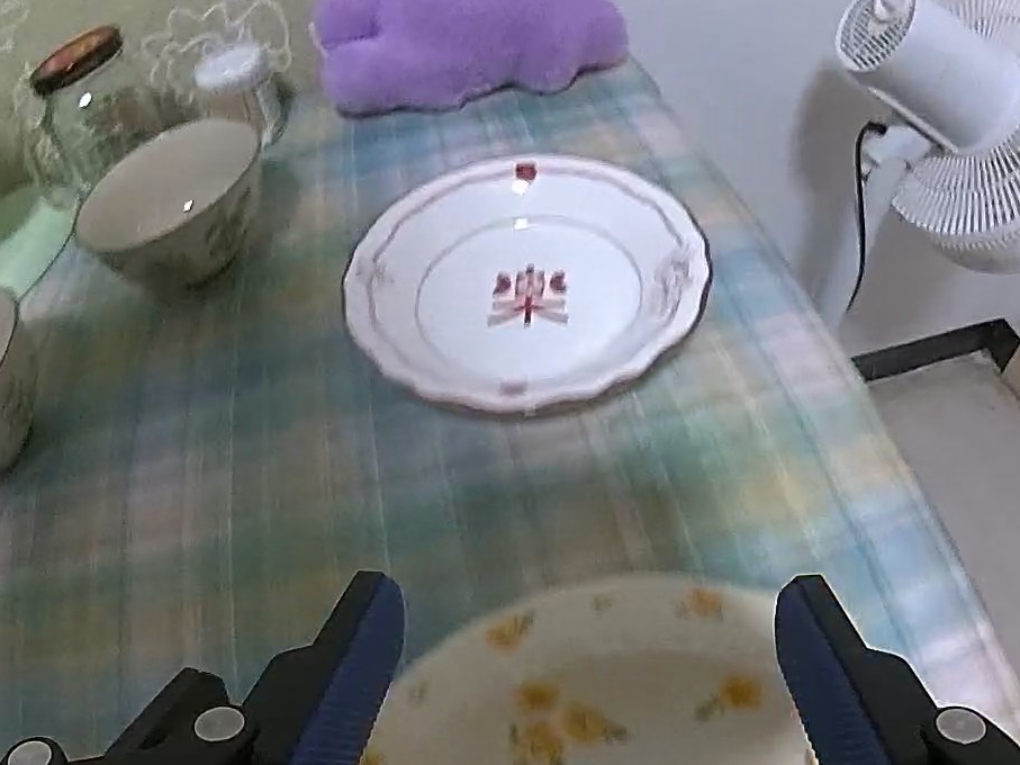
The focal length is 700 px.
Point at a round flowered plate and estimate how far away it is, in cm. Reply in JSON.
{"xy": [521, 285], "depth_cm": 35.0}
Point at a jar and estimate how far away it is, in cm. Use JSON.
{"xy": [101, 113], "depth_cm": 34.1}
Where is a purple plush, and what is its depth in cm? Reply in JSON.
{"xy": [458, 20], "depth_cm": 42.2}
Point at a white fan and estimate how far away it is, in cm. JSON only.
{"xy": [1014, 147], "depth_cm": 46.6}
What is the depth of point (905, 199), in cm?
57.5
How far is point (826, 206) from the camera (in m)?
0.799
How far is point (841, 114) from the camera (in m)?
0.689
